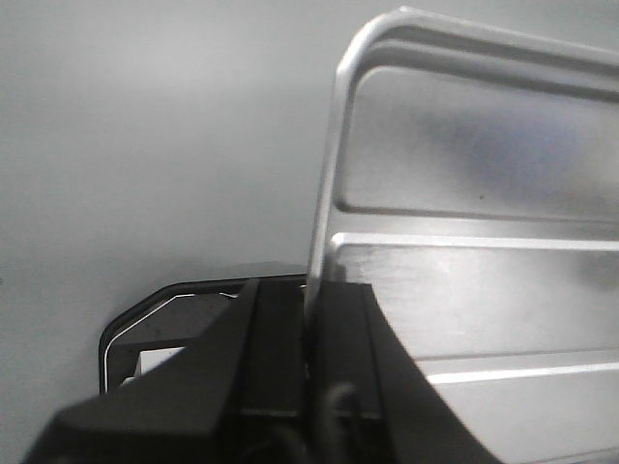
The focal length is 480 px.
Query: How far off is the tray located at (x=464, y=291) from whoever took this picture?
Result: About 178 mm
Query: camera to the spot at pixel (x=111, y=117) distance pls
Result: About 875 mm
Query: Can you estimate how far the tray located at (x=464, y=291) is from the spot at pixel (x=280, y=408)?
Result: About 113 mm
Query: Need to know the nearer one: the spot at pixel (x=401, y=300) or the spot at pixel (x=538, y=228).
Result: The spot at pixel (x=401, y=300)
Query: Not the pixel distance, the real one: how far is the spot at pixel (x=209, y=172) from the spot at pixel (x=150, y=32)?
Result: About 282 mm
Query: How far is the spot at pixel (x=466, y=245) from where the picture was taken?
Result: About 183 mm
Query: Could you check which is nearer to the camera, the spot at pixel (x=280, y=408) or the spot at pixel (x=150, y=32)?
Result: The spot at pixel (x=280, y=408)
